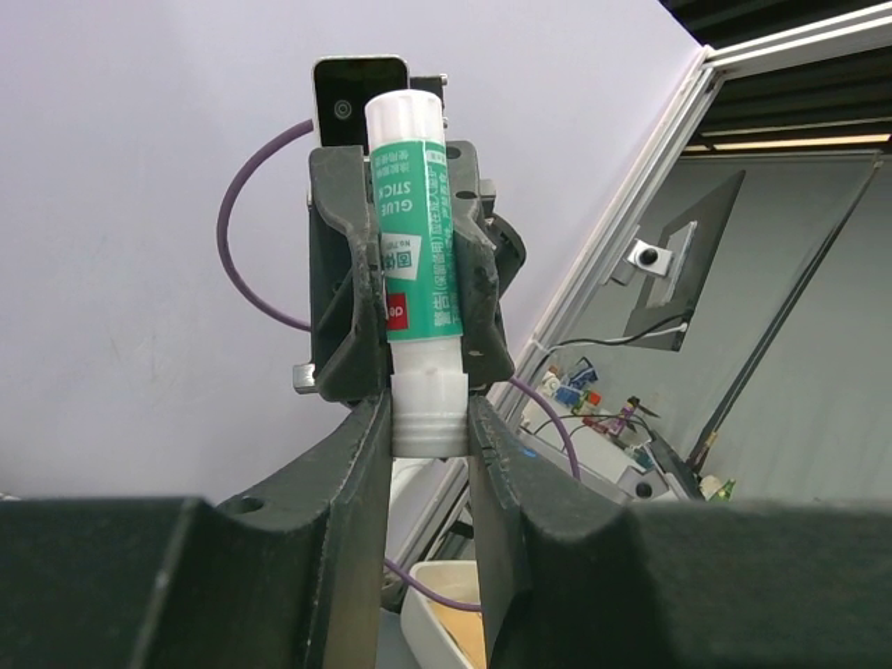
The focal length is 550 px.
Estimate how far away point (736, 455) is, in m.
2.69
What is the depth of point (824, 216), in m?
3.06
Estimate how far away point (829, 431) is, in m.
2.43
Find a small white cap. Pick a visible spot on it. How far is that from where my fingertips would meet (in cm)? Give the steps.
Where the fingertips would meet: pixel (430, 405), depth ≈ 14.9 cm
Small white cap: pixel (397, 114), depth ≈ 13.0 cm
Forward = object depth − fingertip depth = 13.0 − 14.9 = -1.9 cm
Right of the fingertips ≈ -0.8 cm
Down from the fingertips ≈ -7.2 cm
Total distance = √(forward² + right² + down²) = √((-1.9)² + (-0.8)² + (-7.2)²) = 7.5 cm
